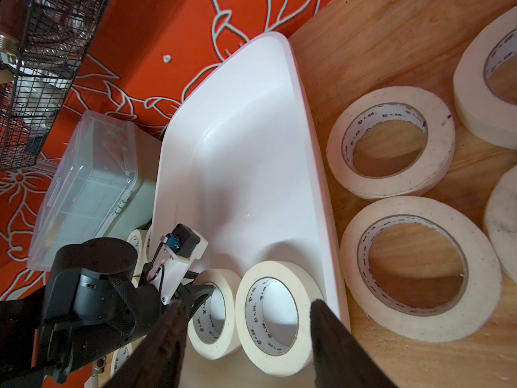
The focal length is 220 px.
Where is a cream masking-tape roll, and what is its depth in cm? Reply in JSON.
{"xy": [400, 102], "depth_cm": 23.3}
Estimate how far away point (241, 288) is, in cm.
30.6
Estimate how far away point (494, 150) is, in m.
0.202
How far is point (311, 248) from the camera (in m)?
0.292
